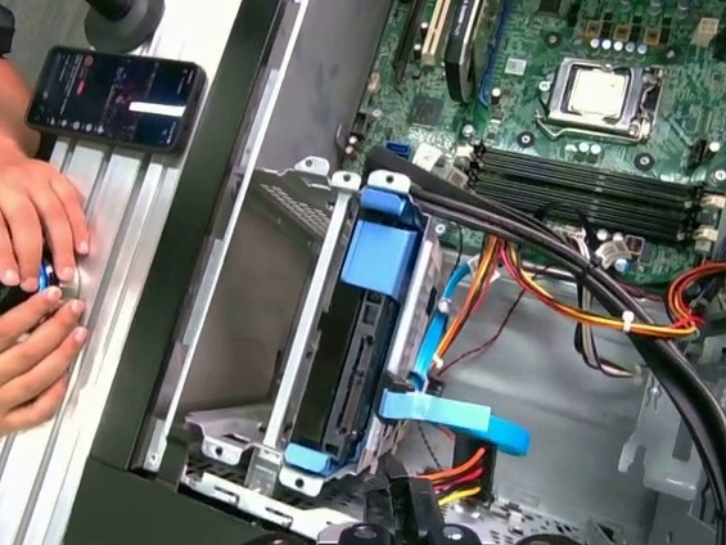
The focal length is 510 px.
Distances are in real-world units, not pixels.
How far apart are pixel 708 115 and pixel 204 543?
1.214 feet

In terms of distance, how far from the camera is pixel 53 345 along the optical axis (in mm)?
395

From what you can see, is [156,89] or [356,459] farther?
[156,89]

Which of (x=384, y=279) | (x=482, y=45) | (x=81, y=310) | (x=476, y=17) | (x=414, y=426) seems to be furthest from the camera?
(x=81, y=310)

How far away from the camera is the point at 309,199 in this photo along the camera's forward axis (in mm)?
252

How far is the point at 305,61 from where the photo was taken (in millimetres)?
290

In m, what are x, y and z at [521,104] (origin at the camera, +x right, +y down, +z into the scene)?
(0.109, -0.115, 0.351)

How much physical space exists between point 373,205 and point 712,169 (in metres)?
0.24

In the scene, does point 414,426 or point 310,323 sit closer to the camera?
point 310,323

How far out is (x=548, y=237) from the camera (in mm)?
267

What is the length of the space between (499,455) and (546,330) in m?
0.09

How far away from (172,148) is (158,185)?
35mm

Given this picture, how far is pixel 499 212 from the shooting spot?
0.27m

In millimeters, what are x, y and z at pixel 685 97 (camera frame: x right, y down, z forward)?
(209, -113, 327)

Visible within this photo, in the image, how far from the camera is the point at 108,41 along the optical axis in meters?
0.46

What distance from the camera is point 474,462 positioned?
18.7 centimetres

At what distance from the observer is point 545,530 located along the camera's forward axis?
0.28m

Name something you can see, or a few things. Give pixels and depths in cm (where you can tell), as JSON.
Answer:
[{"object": "drive cage", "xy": [306, 311], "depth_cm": 20.9}, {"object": "red-and-yellow power leads", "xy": [464, 468], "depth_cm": 18.6}, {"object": "disk", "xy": [365, 325], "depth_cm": 20.4}, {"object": "phone", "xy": [117, 95], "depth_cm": 43.7}, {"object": "blue data cable", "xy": [451, 420]}]
